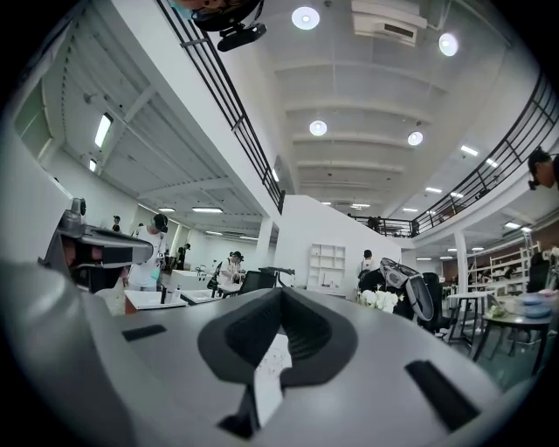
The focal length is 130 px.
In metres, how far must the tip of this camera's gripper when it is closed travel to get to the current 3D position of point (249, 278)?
2.137

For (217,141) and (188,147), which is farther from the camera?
(188,147)

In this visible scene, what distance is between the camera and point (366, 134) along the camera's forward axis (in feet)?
14.933

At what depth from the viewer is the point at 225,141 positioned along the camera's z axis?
1.745 meters

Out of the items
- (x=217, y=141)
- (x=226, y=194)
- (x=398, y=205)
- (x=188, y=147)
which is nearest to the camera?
(x=217, y=141)

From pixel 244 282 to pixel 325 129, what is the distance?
4.754 m

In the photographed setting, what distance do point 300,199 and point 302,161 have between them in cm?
308.6

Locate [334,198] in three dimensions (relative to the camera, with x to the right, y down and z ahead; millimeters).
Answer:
(3856, -1734, 9237)

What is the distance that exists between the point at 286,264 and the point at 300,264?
0.491 metres

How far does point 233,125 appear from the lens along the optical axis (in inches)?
83.36

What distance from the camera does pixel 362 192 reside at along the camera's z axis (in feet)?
26.222

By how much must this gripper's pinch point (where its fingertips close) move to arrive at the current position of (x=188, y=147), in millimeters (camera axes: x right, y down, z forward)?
(-1665, -1381, 1772)

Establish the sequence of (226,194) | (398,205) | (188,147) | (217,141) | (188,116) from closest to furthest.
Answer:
(188,116) → (217,141) → (188,147) → (226,194) → (398,205)

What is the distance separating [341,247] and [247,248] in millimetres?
4937

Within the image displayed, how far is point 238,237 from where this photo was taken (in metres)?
6.954

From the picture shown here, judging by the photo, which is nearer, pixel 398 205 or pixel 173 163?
pixel 173 163

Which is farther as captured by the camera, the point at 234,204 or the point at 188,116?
the point at 234,204

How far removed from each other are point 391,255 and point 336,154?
5.176m

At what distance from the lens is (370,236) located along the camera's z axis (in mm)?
3902

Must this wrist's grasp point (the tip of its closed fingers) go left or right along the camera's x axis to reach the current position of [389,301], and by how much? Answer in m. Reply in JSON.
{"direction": "right", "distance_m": 0.497}

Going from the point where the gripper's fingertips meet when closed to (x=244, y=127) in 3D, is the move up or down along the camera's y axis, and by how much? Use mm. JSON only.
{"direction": "up", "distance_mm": 2020}

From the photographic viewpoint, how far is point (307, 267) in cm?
395.1

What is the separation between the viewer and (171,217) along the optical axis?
6.056 m

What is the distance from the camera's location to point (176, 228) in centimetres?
644.4

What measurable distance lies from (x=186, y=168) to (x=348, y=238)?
488.8cm

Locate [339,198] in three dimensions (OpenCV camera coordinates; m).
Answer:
(4.230, -1.729, 9.137)

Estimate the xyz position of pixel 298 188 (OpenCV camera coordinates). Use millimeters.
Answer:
(1040, -2139, 8078)
